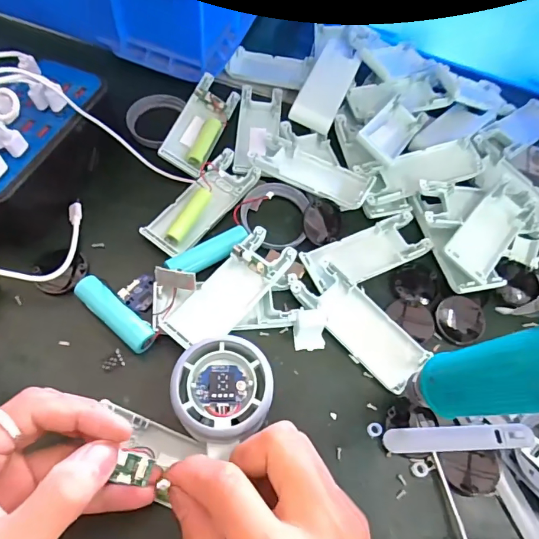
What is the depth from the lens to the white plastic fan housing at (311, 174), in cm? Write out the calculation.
Opposite edges: (249, 144), (366, 197)
True size across the line of sight ≈ 10.9 cm
Size in pixels = √((366 − 249)² + (197 − 144)²) = 128 px
Focal length ≈ 440 px
Distance = focal length × true size / size in pixels = 440 × 10.9 / 128 = 37.5 cm
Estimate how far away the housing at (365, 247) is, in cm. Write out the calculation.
Opposite edges: (314, 285), (428, 239)
True size across the line of sight ≈ 9.7 cm
Size in pixels = √((428 − 314)² + (285 − 239)²) = 123 px
Distance = focal length × true size / size in pixels = 440 × 9.7 / 123 = 34.7 cm
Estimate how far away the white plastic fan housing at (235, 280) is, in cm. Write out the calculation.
Opposite edges: (172, 339), (297, 252)
True size across the line of sight ≈ 10.9 cm
Size in pixels = √((297 − 172)² + (339 − 252)²) = 152 px
Distance = focal length × true size / size in pixels = 440 × 10.9 / 152 = 31.6 cm
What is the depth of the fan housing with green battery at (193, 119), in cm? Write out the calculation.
Opposite edges: (213, 76), (164, 159)
True size across the line of sight ≈ 8.6 cm
Size in pixels = √((213 − 164)² + (159 − 76)²) = 96 px
Distance = focal length × true size / size in pixels = 440 × 8.6 / 96 = 39.4 cm
